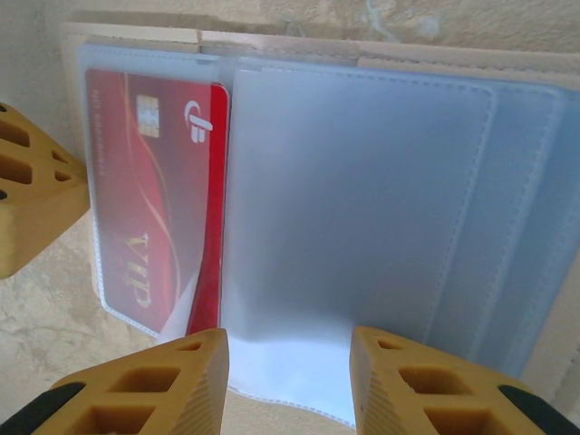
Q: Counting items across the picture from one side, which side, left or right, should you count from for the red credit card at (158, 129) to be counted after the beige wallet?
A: right
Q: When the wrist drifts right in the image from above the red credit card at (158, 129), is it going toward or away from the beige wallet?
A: toward
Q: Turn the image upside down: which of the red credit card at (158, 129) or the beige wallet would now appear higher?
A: the beige wallet
